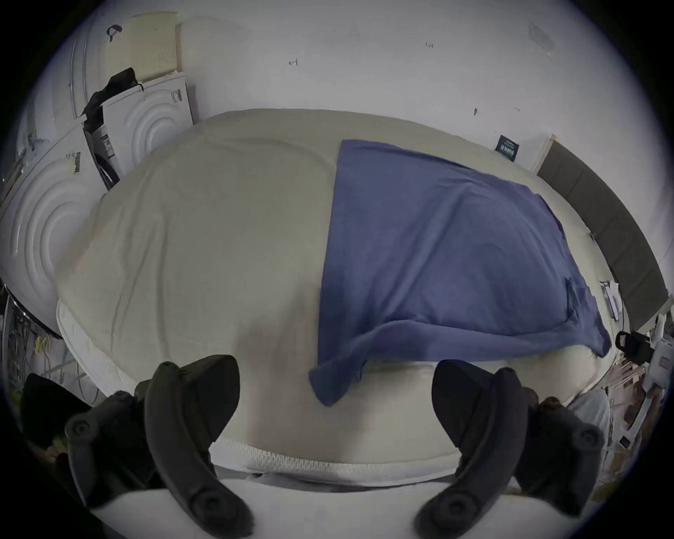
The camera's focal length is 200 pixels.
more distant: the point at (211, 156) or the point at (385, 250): the point at (211, 156)
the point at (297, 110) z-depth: 742 millimetres
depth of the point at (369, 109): 788 millimetres
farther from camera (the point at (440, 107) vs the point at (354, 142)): the point at (440, 107)
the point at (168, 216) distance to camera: 241 millimetres
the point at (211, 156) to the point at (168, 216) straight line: 221 millimetres
